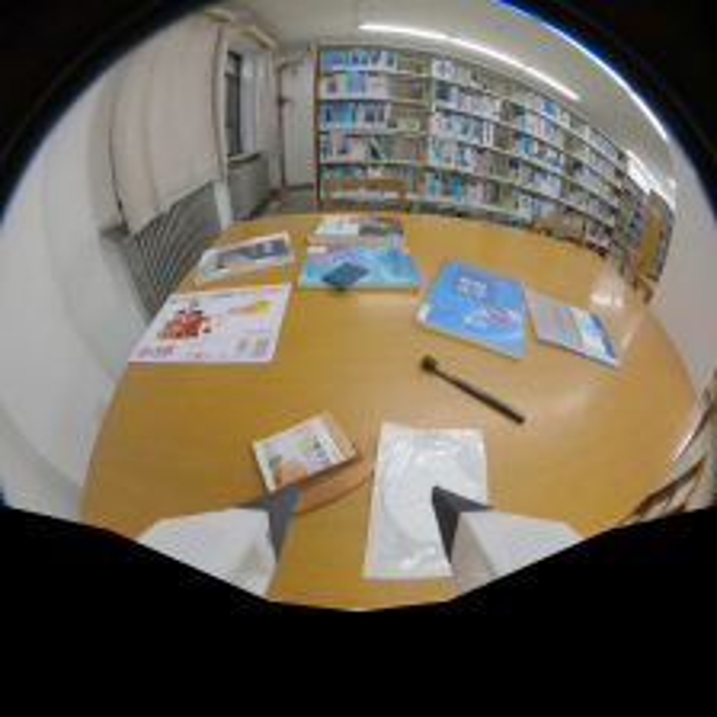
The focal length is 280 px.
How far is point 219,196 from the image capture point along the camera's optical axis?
2.191 meters

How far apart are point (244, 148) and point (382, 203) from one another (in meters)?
2.339

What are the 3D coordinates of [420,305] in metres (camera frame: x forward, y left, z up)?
(0.534, -0.122, 0.108)

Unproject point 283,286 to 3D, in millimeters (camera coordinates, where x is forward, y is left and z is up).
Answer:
(571, 162, 159)

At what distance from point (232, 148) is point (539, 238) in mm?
3754

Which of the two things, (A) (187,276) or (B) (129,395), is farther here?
(A) (187,276)

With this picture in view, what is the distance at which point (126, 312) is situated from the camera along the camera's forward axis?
1.217m

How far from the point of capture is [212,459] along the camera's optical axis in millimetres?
309

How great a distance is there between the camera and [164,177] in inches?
41.87

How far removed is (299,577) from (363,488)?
0.426 ft

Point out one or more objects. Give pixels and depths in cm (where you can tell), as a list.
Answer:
- orange leaflet (305, 449): 31.3 cm
- blue booklet (475, 305): 52.3 cm
- black pen (472, 388): 38.7 cm
- table (369, 376): 41.0 cm
- clear sleeve (424, 494)

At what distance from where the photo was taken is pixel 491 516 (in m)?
0.083

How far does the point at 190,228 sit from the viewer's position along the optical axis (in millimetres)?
1644

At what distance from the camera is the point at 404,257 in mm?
644

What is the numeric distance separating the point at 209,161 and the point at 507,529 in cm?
253.9

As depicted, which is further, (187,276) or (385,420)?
(187,276)

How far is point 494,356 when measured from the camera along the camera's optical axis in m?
0.443

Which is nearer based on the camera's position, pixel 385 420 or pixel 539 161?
pixel 385 420
